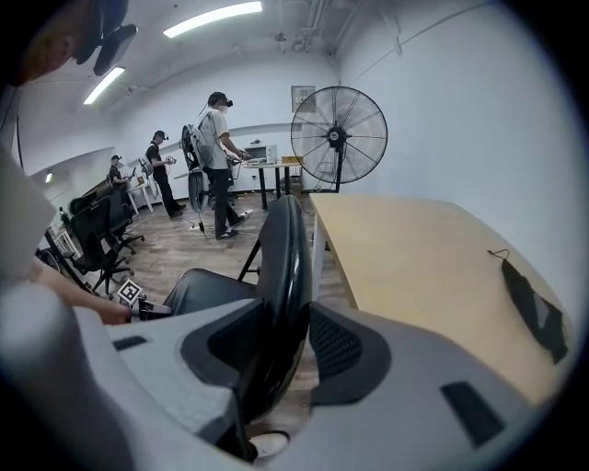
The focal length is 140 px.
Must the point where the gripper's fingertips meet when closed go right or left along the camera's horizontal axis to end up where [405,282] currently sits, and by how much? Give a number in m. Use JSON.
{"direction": "right", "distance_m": 0.214}

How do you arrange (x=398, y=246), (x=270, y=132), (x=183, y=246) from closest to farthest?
(x=398, y=246) → (x=183, y=246) → (x=270, y=132)

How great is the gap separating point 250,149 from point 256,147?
0.093 metres

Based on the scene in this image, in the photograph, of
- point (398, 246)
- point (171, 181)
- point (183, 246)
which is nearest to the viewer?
point (398, 246)

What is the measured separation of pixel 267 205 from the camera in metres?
2.527

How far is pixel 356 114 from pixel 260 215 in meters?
1.814

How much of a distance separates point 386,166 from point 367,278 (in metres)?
1.702

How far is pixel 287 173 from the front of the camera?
210.5 centimetres

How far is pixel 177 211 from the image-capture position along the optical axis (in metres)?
2.560

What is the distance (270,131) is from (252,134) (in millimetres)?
381

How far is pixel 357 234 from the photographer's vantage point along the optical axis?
319 mm

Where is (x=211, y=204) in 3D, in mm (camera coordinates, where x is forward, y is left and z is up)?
(2847, 1657, 716)

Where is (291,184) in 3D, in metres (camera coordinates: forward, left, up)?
(2.889, -0.122, 1.131)

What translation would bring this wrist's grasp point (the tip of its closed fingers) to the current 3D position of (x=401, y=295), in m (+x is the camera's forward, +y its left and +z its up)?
(0.065, -0.190, -0.040)

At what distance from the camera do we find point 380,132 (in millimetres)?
746

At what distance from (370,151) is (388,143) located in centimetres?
67.9

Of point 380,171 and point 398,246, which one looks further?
point 380,171

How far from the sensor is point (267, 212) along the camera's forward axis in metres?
2.276

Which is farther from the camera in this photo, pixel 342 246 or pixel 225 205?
pixel 225 205

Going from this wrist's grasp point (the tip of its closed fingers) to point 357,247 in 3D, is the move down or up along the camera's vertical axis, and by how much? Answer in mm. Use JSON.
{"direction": "up", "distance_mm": 29}

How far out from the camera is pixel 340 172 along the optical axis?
1.117 m

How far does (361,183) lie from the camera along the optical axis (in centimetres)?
189.9

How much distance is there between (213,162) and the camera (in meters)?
1.258

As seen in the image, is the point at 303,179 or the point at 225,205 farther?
the point at 303,179

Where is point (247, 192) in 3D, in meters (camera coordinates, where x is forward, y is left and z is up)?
(3.275, 0.949, 1.086)

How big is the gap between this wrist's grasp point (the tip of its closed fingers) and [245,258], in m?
1.362

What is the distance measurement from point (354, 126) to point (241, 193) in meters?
2.936
